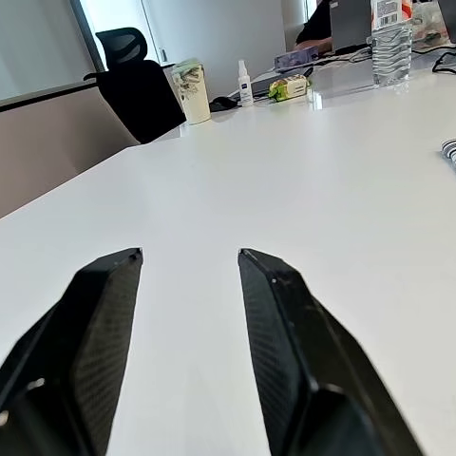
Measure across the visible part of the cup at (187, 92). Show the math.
True size ≈ 7.9 cm
Edges: (178, 95), (205, 88)
Apparent size = √((205 − 178)² + (95 − 88)²) = 28 px
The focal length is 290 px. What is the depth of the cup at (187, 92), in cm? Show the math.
Depth = focal length × true size ÷ apparent size = 290 × 7.9 ÷ 28 = 81.8 cm
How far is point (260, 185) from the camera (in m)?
0.342
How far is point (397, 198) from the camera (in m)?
0.237
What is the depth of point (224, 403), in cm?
13.9
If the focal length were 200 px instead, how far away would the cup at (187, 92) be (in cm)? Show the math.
Depth = focal length × true size ÷ apparent size = 200 × 7.9 ÷ 28 = 56.4 cm
